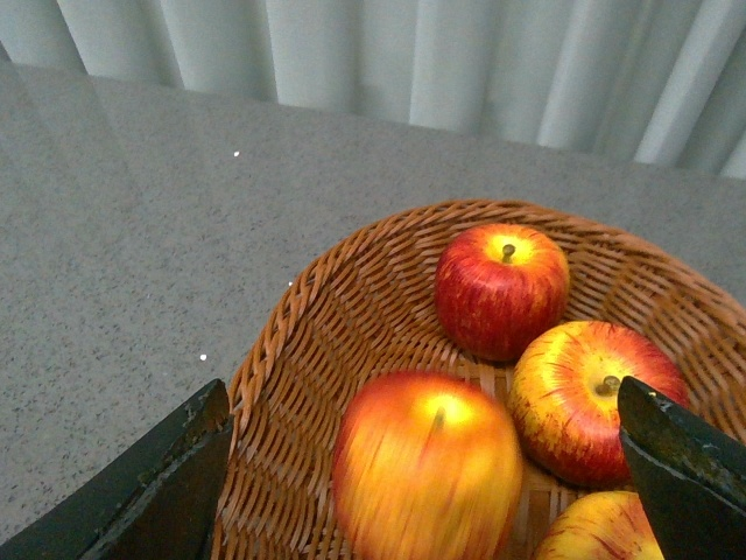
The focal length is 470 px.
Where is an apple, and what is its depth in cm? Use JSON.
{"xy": [428, 463], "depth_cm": 14.5}
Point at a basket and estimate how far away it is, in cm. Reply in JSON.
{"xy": [353, 320], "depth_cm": 26.6}
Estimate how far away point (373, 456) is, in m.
0.15
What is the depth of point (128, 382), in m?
0.28
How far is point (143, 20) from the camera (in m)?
0.58
